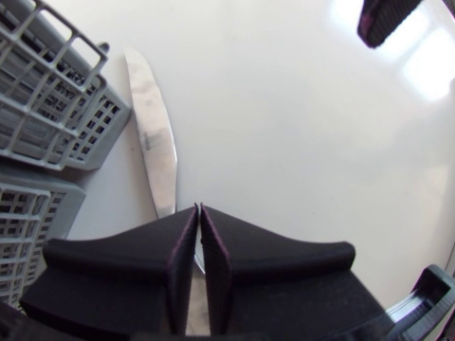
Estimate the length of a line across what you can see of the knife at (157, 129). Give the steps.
True span ≈ 2.1 cm
Opposite edges: (138, 134), (171, 127)
Span in pixels = √((171 − 138)² + (134 − 127)²) = 34 px
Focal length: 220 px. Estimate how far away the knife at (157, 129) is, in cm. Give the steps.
Distance = focal length × true span ÷ span in pixels = 220 × 2.1 ÷ 34 = 13.6 cm
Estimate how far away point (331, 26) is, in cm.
12.6
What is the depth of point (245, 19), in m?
0.136
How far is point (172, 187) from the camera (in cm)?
12.0
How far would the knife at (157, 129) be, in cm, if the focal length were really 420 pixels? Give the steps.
Distance = focal length × true span ÷ span in pixels = 420 × 2.1 ÷ 34 = 25.9 cm
